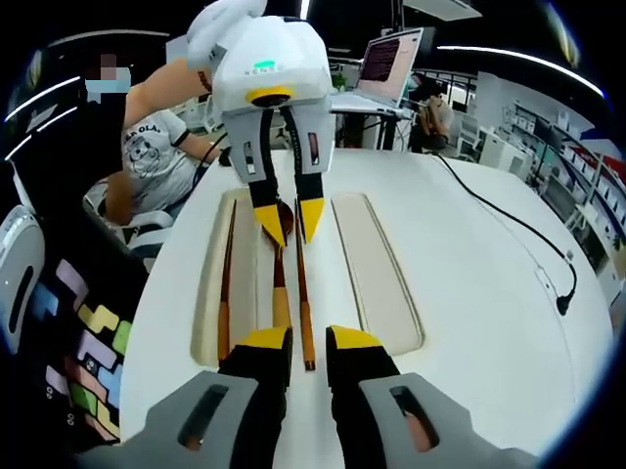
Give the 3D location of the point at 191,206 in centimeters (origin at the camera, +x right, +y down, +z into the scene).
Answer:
(-19.5, -4.5, 29.5)

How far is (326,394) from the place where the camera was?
118 millimetres

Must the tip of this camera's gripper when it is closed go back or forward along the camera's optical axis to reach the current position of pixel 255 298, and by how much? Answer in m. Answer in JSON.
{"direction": "forward", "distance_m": 0.053}

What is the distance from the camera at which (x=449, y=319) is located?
0.515 ft

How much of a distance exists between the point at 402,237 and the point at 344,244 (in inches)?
3.09

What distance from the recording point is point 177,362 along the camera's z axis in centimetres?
12.4

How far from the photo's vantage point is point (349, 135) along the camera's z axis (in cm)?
225.6

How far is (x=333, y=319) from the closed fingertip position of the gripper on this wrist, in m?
0.044

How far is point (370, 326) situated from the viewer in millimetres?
160

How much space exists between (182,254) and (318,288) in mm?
169

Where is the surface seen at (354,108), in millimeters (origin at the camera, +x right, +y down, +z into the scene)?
(97, -279, 390)

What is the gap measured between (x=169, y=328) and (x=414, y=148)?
7.769 feet

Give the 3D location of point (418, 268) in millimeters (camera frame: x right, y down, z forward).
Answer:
(121, 38, 208)

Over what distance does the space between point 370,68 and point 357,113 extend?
0.290m

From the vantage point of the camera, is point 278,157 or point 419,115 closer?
point 278,157

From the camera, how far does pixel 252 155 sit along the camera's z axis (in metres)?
0.155

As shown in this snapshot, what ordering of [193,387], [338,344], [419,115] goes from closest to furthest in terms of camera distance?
[193,387]
[338,344]
[419,115]

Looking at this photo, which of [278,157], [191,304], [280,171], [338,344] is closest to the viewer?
[338,344]

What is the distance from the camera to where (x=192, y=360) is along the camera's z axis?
0.129 m

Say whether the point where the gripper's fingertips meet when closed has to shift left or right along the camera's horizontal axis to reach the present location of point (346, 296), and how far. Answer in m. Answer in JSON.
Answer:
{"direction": "right", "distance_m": 0.022}

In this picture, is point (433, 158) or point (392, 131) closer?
point (433, 158)

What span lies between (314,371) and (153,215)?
1.950 feet

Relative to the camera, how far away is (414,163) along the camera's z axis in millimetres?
445

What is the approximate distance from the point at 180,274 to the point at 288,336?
16.6 centimetres

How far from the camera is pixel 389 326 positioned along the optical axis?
15.9cm

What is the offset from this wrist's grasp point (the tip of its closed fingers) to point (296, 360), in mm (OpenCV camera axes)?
(-22, 43, 12)
